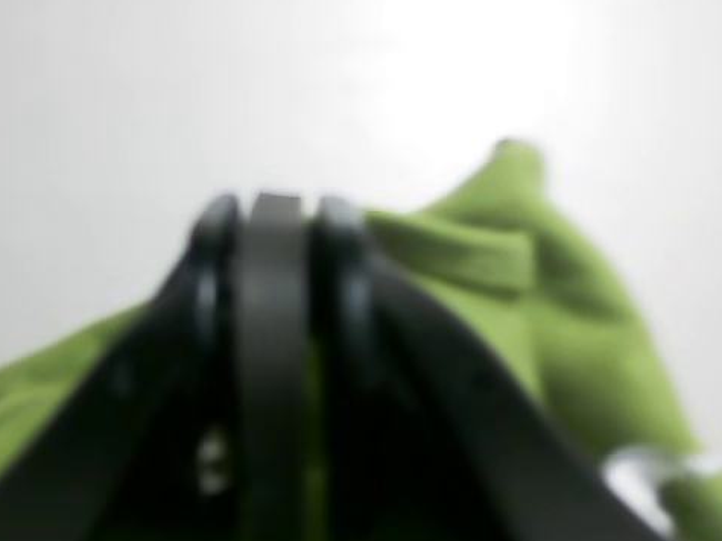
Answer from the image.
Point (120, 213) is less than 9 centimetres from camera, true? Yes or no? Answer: No
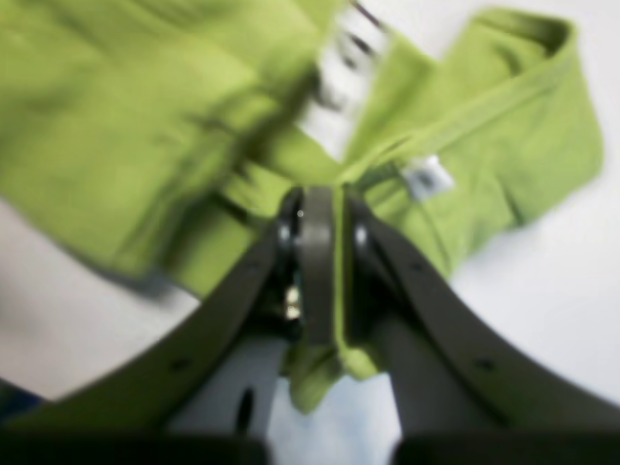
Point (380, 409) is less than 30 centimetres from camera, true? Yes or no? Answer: Yes
